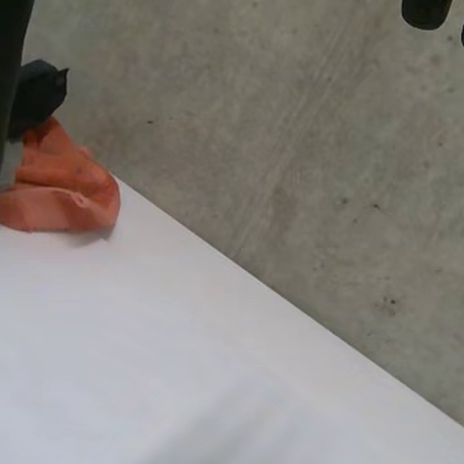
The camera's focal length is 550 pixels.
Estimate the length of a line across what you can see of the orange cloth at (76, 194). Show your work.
True span ≈ 12.9 cm
Endpoints: (18, 166), (117, 214)
Span in pixels = sqrt((117 - 18)^2 + (214 - 166)^2) = 110 px
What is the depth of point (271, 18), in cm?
71.8
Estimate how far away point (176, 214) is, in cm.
78.5
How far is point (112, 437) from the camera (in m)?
0.360
